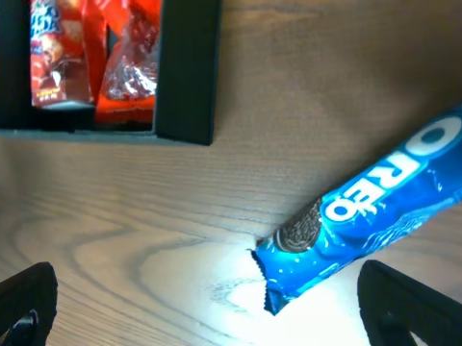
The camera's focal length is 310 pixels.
How far are the fingers' ends from the blue Oreo pack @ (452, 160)?
A. 32 centimetres
B. 15 centimetres
Answer:
B
